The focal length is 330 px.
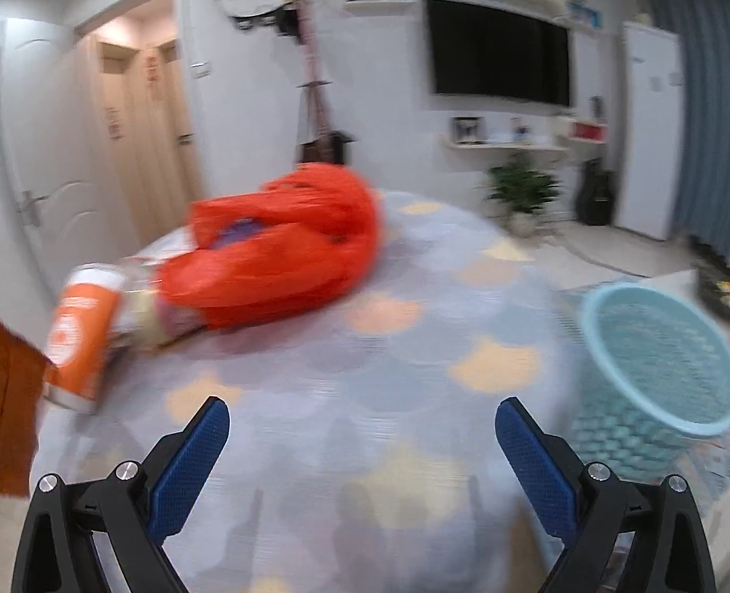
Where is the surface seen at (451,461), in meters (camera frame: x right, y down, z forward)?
(0.044, 0.084, 0.150)

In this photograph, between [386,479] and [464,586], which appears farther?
[386,479]

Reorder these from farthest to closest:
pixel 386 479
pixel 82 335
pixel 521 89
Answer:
pixel 521 89 > pixel 82 335 > pixel 386 479

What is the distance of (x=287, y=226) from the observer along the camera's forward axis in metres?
0.236

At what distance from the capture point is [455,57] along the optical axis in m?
1.454

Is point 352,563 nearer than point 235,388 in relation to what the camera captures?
Yes

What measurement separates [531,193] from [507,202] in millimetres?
188

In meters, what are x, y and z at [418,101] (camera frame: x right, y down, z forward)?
(0.301, -1.119, 1.629)

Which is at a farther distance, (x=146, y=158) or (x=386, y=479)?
(x=146, y=158)

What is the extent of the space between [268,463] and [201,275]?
0.139 meters

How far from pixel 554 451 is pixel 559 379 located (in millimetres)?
136

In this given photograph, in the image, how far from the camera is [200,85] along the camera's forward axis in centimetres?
139.0

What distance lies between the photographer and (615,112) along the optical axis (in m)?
1.723

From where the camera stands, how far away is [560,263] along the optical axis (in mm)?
1673

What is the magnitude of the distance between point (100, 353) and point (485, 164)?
214.0 cm

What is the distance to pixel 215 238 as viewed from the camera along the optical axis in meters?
0.261

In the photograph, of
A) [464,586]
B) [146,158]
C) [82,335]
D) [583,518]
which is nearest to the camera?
[583,518]

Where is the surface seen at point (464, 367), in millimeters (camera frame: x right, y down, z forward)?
(63, 45, 201)

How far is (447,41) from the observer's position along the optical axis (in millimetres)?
1396

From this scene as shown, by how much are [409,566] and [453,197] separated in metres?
2.072

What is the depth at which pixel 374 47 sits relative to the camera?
4.700 ft

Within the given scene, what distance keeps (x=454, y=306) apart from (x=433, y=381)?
3.04 inches

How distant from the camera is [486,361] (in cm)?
20.2
